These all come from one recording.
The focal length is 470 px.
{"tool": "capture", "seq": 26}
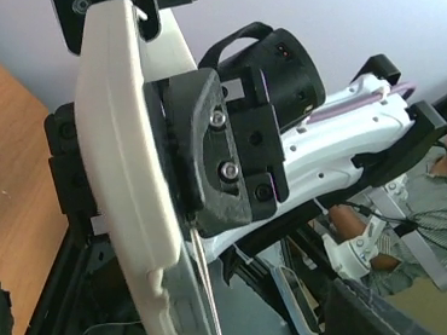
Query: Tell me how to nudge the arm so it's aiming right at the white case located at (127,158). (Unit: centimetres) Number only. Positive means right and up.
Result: (-0.7, 3.6)
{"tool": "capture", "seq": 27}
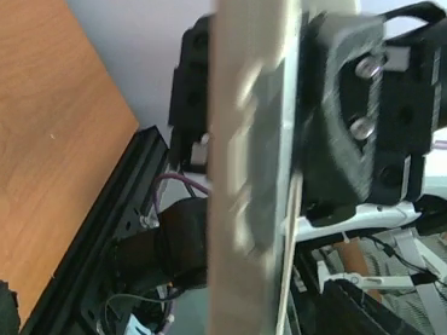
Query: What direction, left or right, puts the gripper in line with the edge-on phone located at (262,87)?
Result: right
